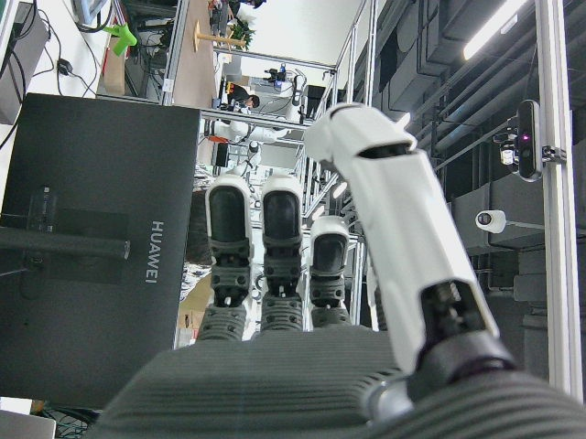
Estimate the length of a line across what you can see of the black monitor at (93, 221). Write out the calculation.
Real span ≈ 53.0 cm
Opposite edges: (71, 405), (108, 100)
Span in pixels = √((108 − 71)² + (405 − 100)²) = 307 px
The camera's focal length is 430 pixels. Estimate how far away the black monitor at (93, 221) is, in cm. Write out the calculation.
Distance from the camera = focal length × real span / span in pixels = 430 × 53.0 / 307 = 74.2 cm
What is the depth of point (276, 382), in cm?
11.0
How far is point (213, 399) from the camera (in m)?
0.120
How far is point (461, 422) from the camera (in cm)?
7.9
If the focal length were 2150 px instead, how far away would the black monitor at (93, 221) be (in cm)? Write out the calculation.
Distance from the camera = focal length × real span / span in pixels = 2150 × 53.0 / 307 = 371.2 cm
